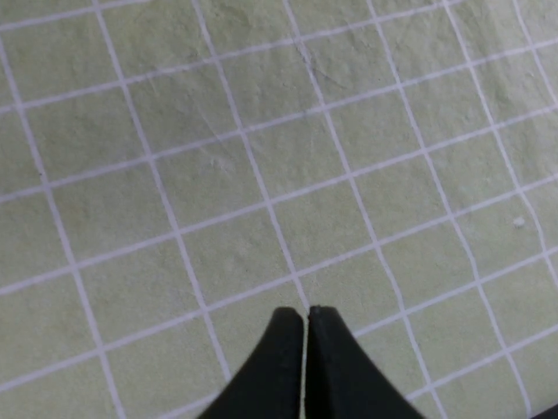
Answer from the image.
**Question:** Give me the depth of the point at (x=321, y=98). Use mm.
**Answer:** 287 mm

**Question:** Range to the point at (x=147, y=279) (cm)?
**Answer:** 25.1 cm

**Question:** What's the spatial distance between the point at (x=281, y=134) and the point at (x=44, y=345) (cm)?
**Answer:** 15.1 cm

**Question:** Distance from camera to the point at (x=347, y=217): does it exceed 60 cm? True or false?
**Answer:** false

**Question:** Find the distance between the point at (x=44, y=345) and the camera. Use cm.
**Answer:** 23.7 cm

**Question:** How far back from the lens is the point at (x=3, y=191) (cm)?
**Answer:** 24.5 cm

